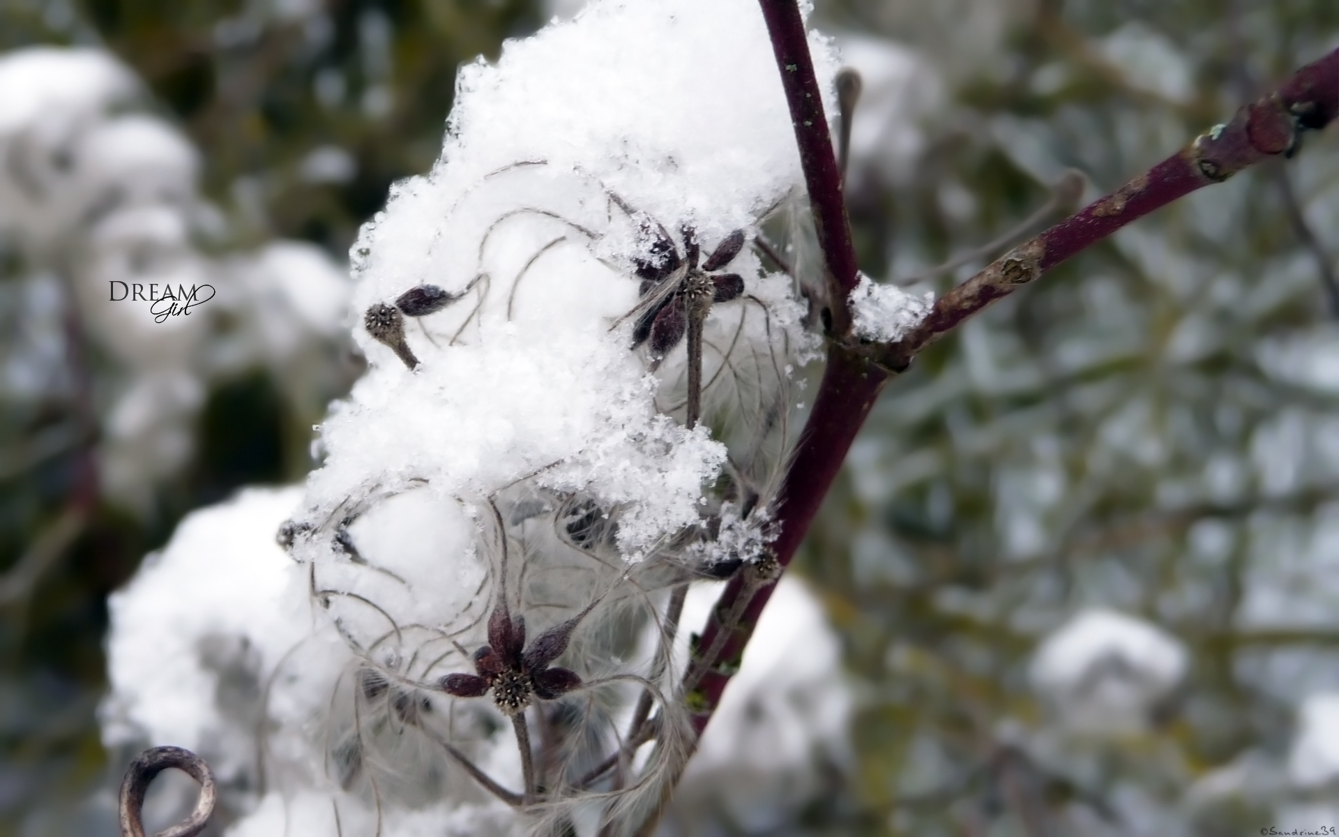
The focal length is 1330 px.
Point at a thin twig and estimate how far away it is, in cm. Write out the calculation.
Pixel: (1029, 224)
Edges: (899, 284), (1082, 185)
Apparent span = √((1082 - 899)² + (284 - 185)²) = 208 px
Real span ≈ 2.1 cm
Distance = focal length × real span / apparent span = 1330 × 2.1 / 208 = 13.4 cm
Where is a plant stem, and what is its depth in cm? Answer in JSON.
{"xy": [525, 757], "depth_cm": 10.7}
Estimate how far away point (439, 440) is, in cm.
10.5
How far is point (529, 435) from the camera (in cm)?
10.5
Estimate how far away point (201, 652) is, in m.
0.162
